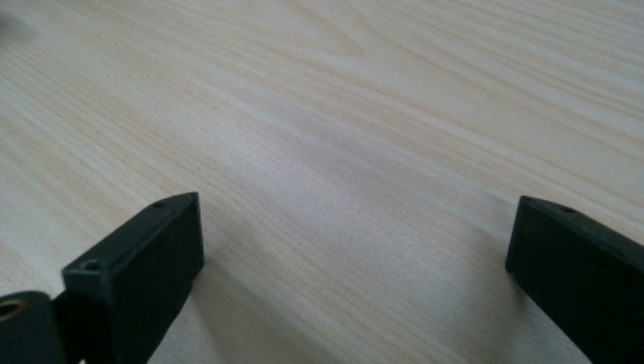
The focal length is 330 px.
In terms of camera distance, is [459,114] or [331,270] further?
[459,114]

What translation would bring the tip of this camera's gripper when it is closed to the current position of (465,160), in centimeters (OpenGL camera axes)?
(4.2, 1.4, -0.5)

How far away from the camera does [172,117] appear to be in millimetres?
125

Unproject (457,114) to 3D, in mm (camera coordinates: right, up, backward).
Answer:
(52, 26, -126)

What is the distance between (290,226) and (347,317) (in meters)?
0.032

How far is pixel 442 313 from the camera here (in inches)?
3.71

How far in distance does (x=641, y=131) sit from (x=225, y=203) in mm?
154

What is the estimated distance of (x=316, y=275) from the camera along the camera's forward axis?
0.099m

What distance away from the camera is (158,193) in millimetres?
111

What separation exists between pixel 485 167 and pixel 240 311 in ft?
0.307

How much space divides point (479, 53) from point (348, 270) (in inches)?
4.31

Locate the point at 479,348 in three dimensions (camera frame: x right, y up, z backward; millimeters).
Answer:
(43, -46, -90)

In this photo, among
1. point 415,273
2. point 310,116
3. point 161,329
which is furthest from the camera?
point 310,116

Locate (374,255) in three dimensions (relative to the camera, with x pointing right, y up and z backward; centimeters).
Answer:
(1.6, -2.3, -10.2)

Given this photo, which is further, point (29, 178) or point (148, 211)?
point (29, 178)

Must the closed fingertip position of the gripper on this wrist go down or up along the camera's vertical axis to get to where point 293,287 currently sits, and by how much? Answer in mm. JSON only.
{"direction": "down", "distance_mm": 25}

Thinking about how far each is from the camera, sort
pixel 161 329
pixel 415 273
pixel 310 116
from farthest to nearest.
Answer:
pixel 310 116 → pixel 415 273 → pixel 161 329

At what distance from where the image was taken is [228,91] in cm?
13.1

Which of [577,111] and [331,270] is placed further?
[577,111]

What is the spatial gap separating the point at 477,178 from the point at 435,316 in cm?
4.9

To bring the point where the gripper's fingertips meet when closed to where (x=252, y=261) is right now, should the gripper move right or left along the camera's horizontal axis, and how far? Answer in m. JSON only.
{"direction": "left", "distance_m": 0.030}

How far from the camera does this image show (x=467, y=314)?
94mm

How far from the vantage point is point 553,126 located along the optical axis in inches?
4.87

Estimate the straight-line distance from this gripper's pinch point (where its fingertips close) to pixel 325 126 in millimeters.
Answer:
30

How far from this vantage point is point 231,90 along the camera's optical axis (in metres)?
0.131

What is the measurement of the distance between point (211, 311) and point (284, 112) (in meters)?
0.073

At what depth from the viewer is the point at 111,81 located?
0.438ft
